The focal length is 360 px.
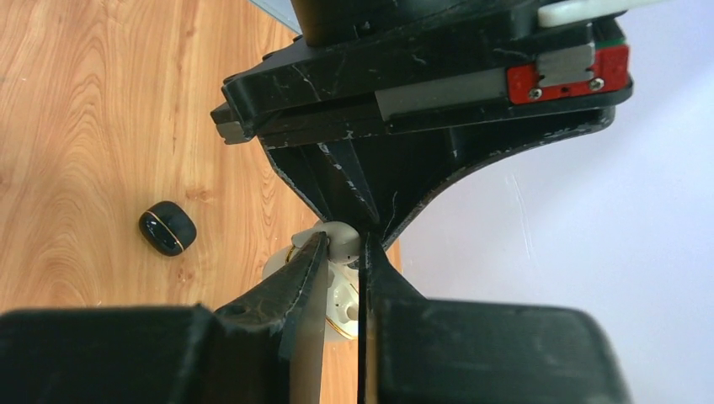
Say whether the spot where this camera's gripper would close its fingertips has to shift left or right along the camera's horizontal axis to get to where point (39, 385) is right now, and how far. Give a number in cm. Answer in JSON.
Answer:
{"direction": "left", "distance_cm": 2.0}

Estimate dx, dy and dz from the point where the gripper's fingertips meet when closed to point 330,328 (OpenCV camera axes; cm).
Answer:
(-0.4, 3.8, 0.8)

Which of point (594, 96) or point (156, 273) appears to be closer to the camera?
point (594, 96)

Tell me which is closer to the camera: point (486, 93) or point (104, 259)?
point (486, 93)

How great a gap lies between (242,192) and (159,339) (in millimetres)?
446

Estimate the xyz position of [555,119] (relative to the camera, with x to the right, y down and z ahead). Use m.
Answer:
(0.046, -0.018, 0.082)

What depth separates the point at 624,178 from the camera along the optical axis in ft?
1.681

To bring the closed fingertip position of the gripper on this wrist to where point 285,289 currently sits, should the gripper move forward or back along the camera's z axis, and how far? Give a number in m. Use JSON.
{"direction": "back", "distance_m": 0.062}

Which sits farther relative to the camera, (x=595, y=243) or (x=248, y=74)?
(x=595, y=243)

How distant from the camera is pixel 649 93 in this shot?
20.07 inches

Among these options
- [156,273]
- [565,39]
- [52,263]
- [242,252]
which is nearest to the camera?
[565,39]

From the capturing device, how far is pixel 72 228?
31.2cm

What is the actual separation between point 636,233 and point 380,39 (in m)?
0.572

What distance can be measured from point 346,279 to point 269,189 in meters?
0.352

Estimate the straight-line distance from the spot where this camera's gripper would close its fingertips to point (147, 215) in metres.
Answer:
0.276

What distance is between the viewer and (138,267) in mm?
346

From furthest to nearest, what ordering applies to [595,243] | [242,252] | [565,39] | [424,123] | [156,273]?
[595,243] > [242,252] > [156,273] > [424,123] > [565,39]

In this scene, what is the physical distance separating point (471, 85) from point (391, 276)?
51 mm

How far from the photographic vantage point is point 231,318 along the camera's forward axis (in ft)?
0.228

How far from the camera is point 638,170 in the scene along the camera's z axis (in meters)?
0.503

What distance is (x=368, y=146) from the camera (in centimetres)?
12.2

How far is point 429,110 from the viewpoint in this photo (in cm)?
8.2

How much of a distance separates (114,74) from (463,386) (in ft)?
1.477

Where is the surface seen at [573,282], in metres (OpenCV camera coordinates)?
(0.324, 0.121, 0.528)

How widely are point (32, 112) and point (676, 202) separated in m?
0.727

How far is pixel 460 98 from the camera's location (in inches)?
3.05

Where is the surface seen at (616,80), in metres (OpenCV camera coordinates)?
(0.047, -0.021, 0.063)
